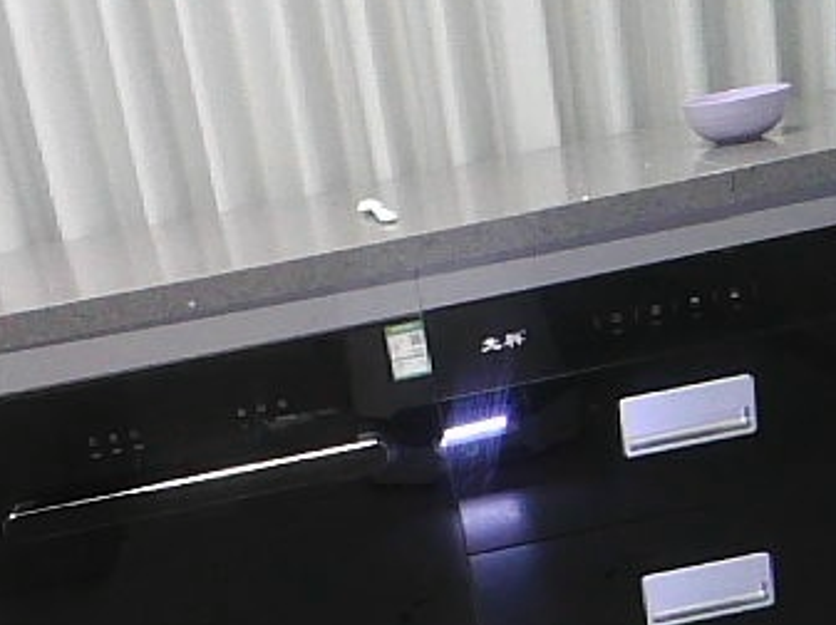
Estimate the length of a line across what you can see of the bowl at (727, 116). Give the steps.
Real size ≈ 11.9 cm
Edge pixels: (687, 123), (782, 107)
Apparent size = √((782 - 687)² + (123 - 107)²) = 96 px
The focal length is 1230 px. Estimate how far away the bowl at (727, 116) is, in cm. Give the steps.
Distance = focal length · real size / apparent size = 1230 · 11.9 / 96 = 152.5 cm
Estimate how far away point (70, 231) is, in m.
2.062
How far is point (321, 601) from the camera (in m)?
1.521
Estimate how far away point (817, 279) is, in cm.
145.3
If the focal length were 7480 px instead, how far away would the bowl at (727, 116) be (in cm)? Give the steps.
Distance = focal length · real size / apparent size = 7480 · 11.9 / 96 = 927.2 cm
